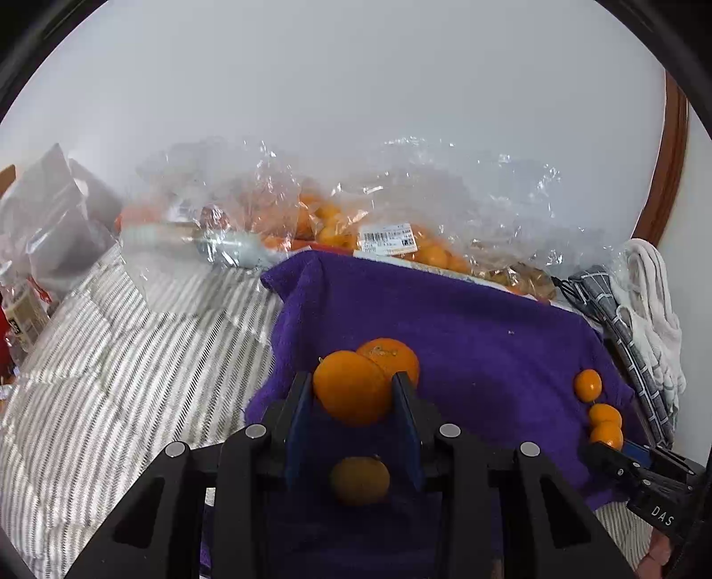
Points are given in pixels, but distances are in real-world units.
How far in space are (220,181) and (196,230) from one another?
0.056 metres

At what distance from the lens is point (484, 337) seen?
9.01 inches

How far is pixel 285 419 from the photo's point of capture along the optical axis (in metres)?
0.083

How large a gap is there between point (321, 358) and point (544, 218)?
329 mm

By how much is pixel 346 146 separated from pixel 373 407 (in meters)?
0.298

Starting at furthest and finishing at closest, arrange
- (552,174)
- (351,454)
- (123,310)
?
(552,174)
(123,310)
(351,454)

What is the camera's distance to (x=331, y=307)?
19.9 cm

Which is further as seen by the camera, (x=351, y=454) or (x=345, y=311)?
(x=345, y=311)

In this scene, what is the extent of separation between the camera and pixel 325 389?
111mm

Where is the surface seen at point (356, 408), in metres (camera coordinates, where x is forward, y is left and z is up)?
(0.110, -0.002, -0.042)

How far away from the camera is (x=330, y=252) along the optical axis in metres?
0.224

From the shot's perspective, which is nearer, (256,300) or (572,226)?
(256,300)

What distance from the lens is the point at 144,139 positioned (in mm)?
251

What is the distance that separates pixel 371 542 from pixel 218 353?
0.147 meters

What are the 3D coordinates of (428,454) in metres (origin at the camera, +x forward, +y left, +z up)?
(0.070, -0.023, -0.043)

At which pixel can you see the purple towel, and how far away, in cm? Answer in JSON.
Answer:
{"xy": [467, 321], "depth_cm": 23.4}

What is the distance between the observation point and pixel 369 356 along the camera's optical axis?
0.152 meters

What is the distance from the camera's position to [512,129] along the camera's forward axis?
0.270 meters
